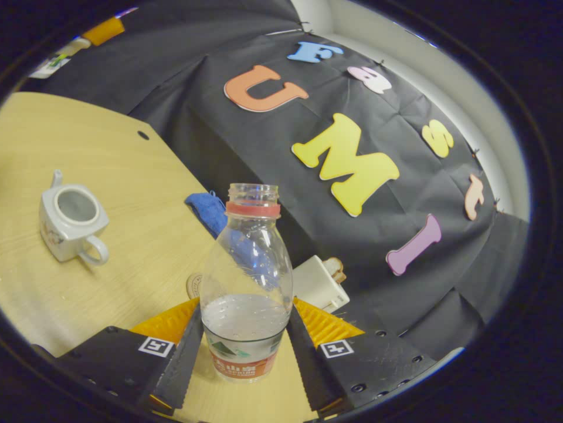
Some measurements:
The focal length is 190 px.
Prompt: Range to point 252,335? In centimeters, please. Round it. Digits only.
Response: 9

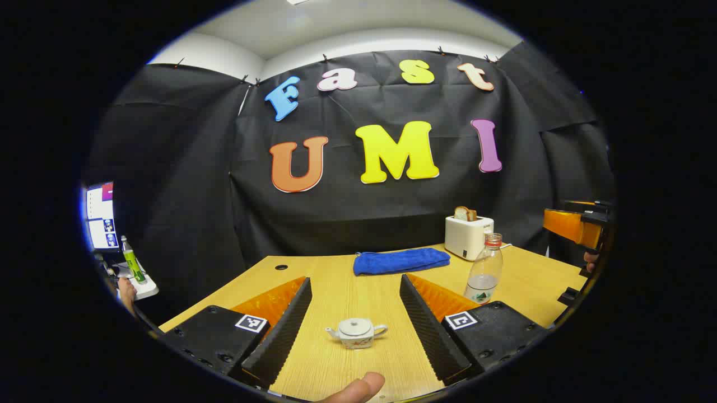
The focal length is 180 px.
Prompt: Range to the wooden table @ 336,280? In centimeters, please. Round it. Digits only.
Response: 52

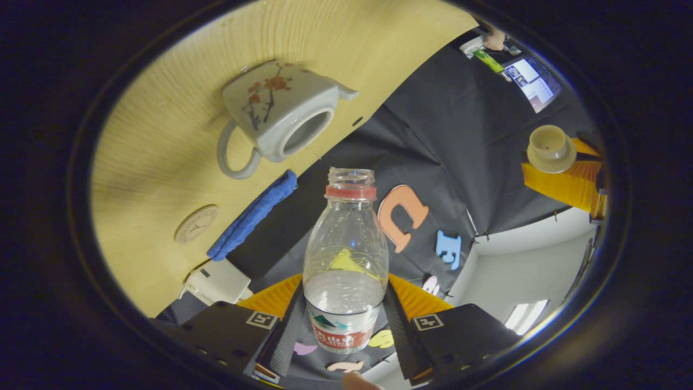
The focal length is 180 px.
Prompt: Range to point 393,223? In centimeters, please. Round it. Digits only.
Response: 86

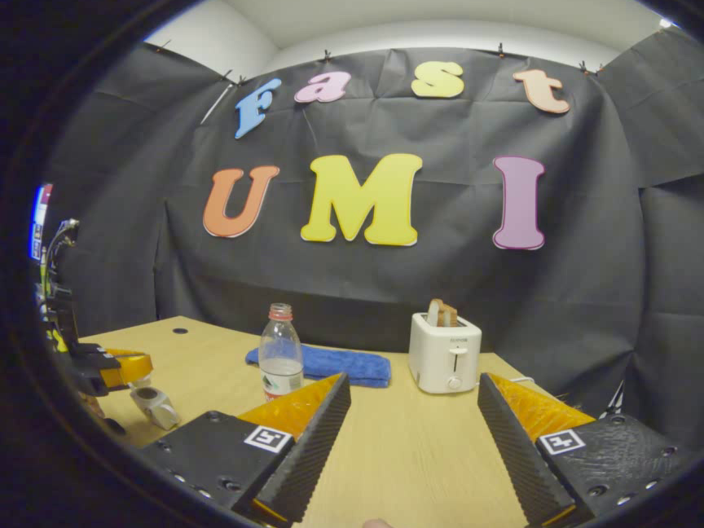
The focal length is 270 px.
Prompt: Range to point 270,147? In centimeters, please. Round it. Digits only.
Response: 94

